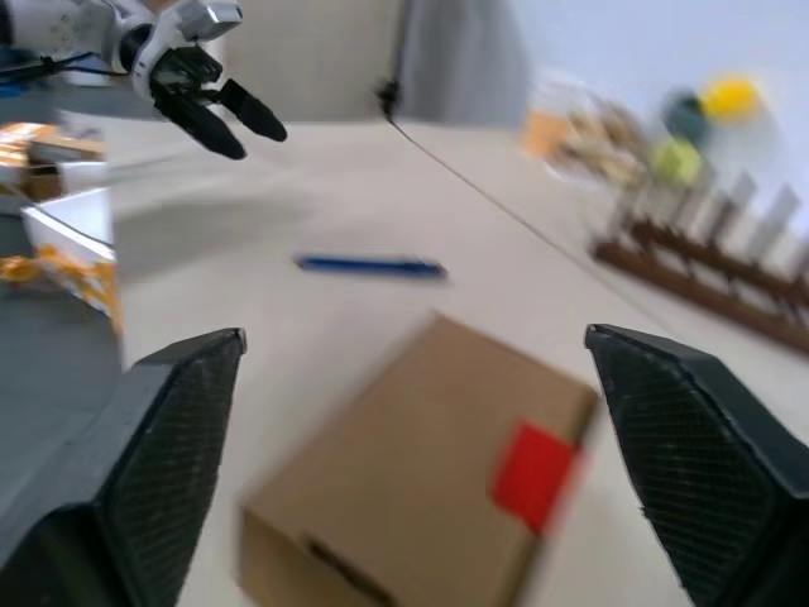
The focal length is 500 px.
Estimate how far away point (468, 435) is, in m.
0.203
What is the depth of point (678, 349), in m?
0.079
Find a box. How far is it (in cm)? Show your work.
Pixel: (383, 515)
Endpoints: (311, 441), (538, 549)
Span in the image = √((538 - 311)² + (549 - 441)²) = 251 px
Physical span ≈ 8.9 cm
Distance = focal length · physical span / span in the image = 500 · 8.9 / 251 = 17.7 cm
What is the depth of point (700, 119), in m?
0.689
